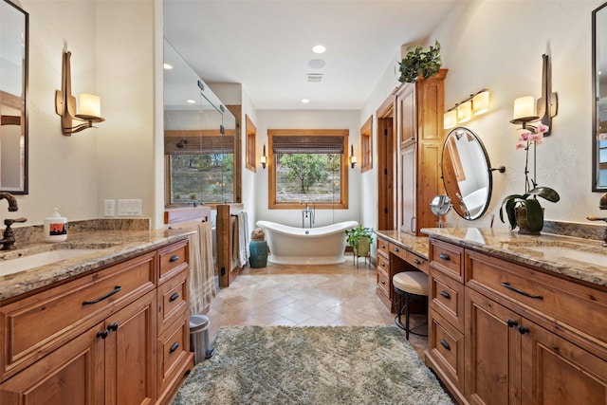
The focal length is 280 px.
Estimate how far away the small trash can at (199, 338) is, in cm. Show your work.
Edges: (197, 313), (203, 361)
Physical size: about 33.0 cm
Size in the image = sqrt((203 - 197)^2 + (361 - 313)^2) = 48 px
Distance = focal length * physical size / size in the image = 280 * 33.0 / 48 = 192.5 cm
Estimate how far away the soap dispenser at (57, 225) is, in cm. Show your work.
Edges: (55, 208), (55, 242)
Physical size: about 16.9 cm
Size in the image = 242 - 208 = 34 px
Distance = focal length * physical size / size in the image = 280 * 16.9 / 34 = 139.2 cm
